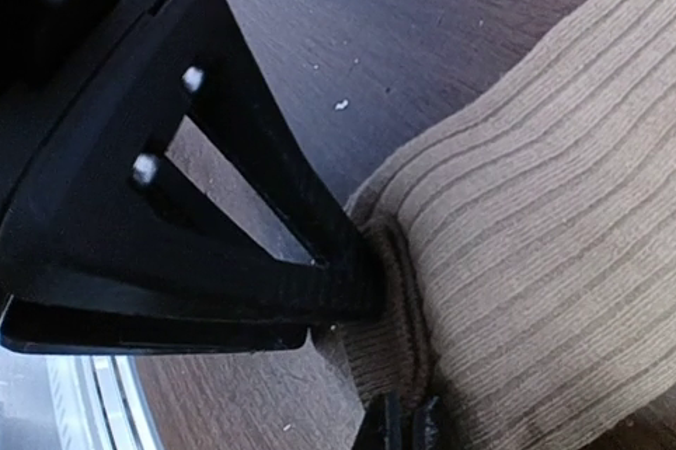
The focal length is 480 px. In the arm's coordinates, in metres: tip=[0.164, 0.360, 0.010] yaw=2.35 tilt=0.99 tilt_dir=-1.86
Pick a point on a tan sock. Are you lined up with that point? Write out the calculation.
Tan sock: pixel (579, 233)
Where the gripper would land if lowered vertically: (424, 411)
Offset right in the image ≈ 0.039 m
Offset up in the image ≈ 0.034 m
Image right, in the arm's axes = (cos(yaw), sin(yaw)) = (cos(2.35), sin(2.35)) = (-0.703, 0.711)
Image up, in the arm's axes = (-sin(yaw), cos(yaw)) = (-0.711, -0.703)
Move = offset right × image right + offset up × image up = 0.039 × (-0.703, 0.711) + 0.034 × (-0.711, -0.703) = (-0.052, 0.004) m
Target = tip + move = (0.164, 0.360) + (-0.052, 0.004) = (0.112, 0.364) m
Length of the move = √((-0.052)² + 0.004²) = 0.052 m
Lined up (within 0.02 m)? 0.052 ≥ 0.02, so no
